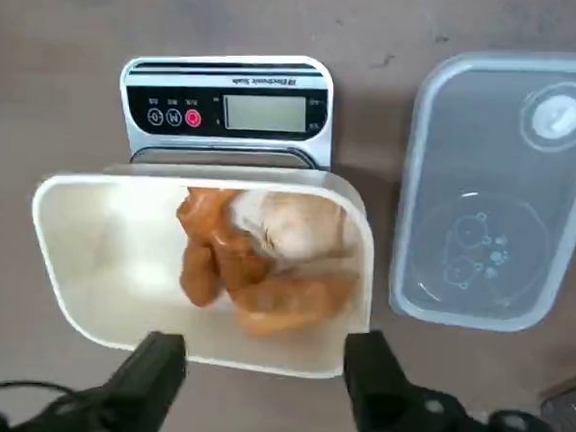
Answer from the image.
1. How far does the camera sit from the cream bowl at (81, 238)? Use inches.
9.7 inches
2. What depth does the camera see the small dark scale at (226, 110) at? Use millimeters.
247 millimeters
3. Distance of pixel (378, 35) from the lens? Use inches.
9.0 inches
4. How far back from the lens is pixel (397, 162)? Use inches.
10.0 inches
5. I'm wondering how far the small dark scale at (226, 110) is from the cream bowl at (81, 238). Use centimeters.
12.9 centimeters
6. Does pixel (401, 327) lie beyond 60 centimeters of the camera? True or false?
false
